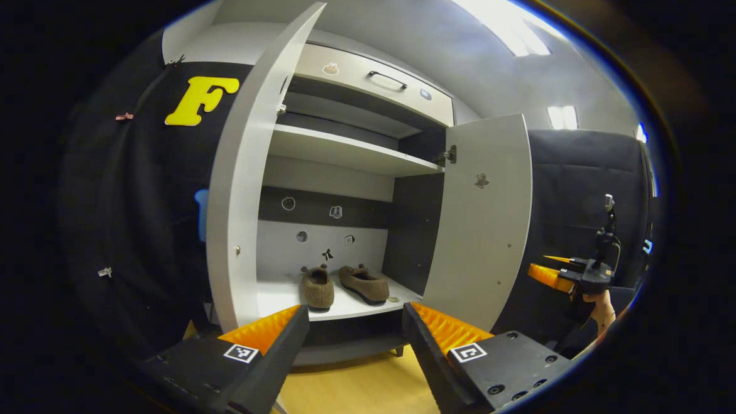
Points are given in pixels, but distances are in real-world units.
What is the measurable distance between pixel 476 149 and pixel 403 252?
453 mm

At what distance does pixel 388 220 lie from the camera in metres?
0.787

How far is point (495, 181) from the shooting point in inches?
15.69

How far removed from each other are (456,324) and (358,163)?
1.885ft

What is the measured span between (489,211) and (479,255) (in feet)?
0.389

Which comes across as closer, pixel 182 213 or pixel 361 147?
pixel 361 147

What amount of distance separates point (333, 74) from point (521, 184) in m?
0.526

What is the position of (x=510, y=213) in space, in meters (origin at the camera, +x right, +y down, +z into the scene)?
(0.308, 0.012, 0.356)

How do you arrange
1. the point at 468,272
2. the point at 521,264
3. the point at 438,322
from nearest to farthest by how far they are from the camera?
the point at 438,322, the point at 521,264, the point at 468,272

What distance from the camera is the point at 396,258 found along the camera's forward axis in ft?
2.320

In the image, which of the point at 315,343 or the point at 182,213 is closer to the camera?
the point at 315,343

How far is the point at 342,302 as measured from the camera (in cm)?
48.2

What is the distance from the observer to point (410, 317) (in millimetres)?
120

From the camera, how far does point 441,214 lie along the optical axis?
0.546 meters

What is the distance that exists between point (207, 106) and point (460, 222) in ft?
3.561

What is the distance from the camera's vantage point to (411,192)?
27.30 inches

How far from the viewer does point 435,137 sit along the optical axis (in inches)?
23.81

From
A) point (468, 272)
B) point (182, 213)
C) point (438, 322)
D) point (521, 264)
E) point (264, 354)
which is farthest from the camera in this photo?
point (182, 213)

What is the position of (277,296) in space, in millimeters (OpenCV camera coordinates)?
(-237, 270, 444)

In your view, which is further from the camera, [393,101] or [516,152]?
[393,101]

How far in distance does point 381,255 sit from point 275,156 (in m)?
0.576

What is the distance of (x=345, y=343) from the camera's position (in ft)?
1.606

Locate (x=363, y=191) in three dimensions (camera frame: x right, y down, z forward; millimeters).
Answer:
(-16, -63, 730)
